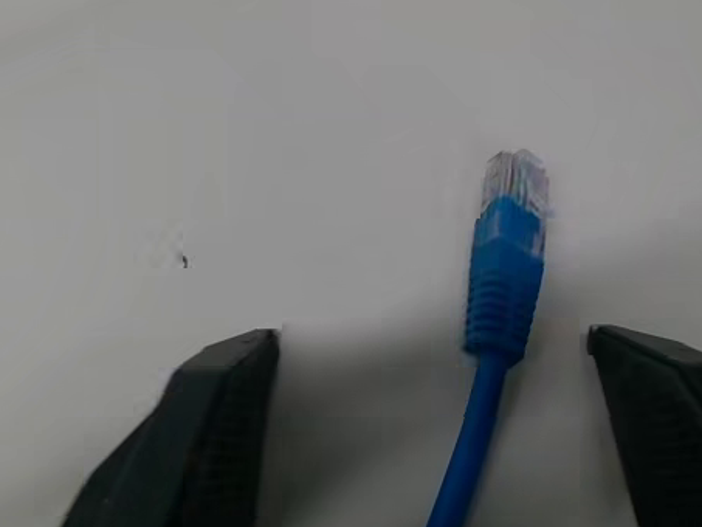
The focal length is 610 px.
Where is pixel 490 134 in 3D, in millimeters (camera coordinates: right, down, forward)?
(28, -25, 121)

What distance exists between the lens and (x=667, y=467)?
0.073 m

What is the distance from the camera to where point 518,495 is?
0.295ft

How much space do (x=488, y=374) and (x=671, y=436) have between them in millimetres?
28

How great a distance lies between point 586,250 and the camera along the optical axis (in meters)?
0.108

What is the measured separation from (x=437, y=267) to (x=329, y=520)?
0.046 metres

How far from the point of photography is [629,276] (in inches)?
4.16

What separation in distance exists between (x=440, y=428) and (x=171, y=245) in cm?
5.9

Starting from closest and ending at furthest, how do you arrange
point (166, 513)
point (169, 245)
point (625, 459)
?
1. point (166, 513)
2. point (625, 459)
3. point (169, 245)

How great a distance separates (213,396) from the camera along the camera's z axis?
0.235 feet

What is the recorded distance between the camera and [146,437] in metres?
0.067

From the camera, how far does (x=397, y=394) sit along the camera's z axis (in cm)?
9.8

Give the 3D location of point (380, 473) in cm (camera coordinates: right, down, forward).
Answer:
(0.5, 3.3, 9.3)

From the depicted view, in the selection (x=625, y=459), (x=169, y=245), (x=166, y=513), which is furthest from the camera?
(x=169, y=245)

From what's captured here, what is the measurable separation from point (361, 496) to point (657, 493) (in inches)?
1.63

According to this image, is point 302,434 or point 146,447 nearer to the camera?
point 146,447

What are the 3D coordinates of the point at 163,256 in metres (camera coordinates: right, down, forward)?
(-0.034, -0.001, 0.114)

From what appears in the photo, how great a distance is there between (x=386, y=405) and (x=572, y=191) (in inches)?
2.11

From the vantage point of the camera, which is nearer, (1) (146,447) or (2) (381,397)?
(1) (146,447)

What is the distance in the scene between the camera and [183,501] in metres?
0.060

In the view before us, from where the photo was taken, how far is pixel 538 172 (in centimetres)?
11.2

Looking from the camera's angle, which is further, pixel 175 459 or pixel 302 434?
pixel 302 434

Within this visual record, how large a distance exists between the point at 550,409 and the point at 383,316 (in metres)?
0.031
